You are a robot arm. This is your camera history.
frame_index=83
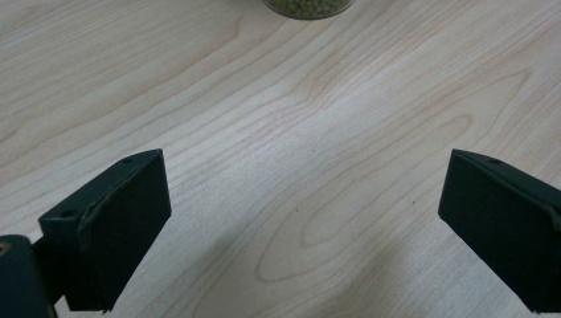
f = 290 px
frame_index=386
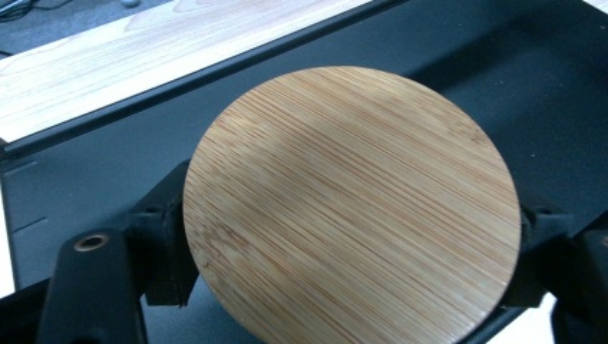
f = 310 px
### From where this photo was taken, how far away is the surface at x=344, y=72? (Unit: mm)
89 mm

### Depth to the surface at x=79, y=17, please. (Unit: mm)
1491 mm

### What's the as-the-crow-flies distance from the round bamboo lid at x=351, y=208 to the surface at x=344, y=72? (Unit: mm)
41 mm

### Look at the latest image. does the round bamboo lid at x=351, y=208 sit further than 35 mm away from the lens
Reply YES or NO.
YES

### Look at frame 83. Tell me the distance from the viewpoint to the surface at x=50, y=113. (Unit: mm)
156 mm

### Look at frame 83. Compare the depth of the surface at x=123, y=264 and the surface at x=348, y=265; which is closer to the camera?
The surface at x=123, y=264

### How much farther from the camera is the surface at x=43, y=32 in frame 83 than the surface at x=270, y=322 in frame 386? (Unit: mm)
125 mm

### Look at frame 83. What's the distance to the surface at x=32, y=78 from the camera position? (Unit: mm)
167 mm

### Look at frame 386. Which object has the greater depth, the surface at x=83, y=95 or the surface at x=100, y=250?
The surface at x=83, y=95

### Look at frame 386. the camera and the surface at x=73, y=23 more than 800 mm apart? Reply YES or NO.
YES

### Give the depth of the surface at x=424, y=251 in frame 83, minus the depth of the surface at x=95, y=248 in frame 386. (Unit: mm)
53 mm

